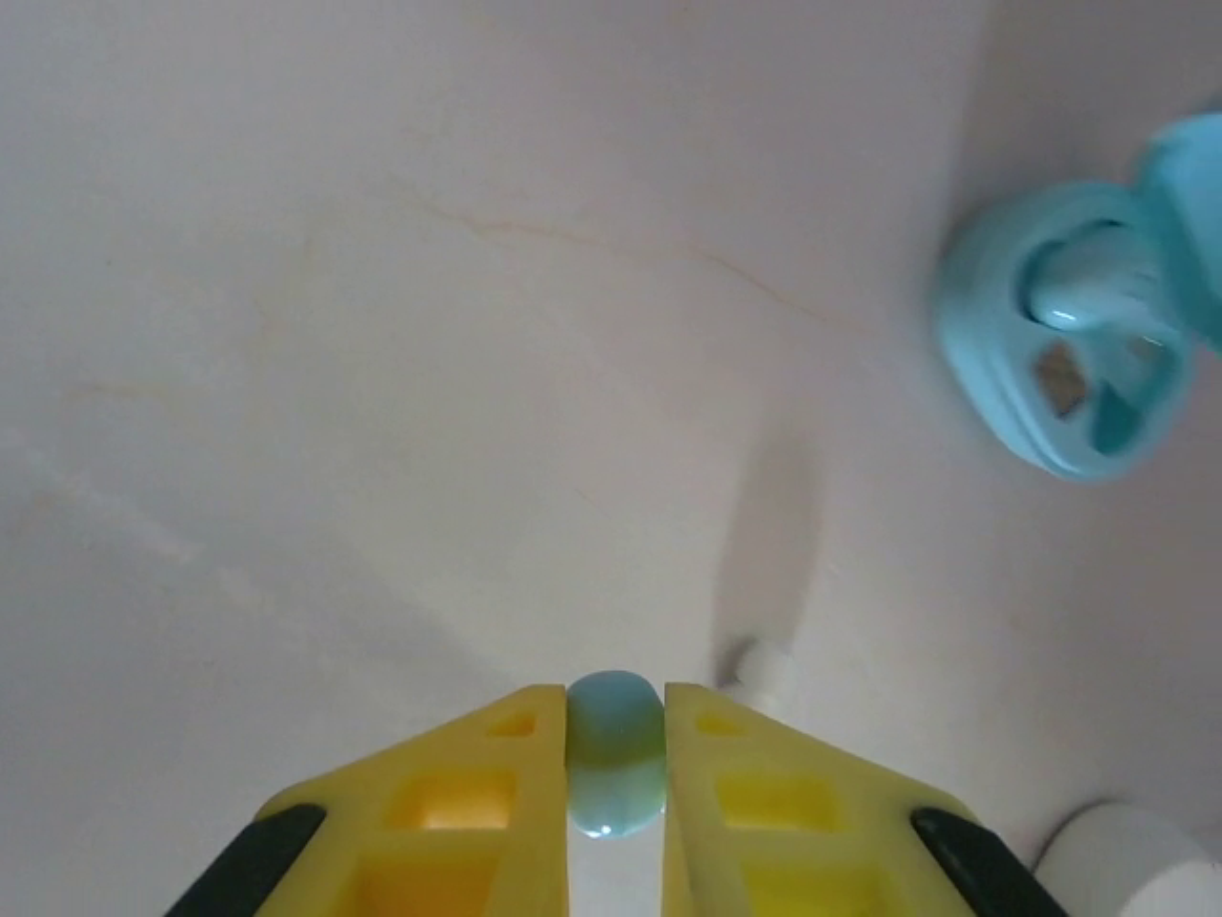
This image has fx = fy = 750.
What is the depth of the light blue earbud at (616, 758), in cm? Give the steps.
True span: about 1.9 cm
Endpoints: (616, 671), (616, 837)
Apparent span = 837 - 671 = 166 px
Depth = focal length * true span / apparent span = 750 * 1.9 / 166 = 8.6 cm
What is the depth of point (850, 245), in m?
0.135
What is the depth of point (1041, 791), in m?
0.195
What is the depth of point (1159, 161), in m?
0.122
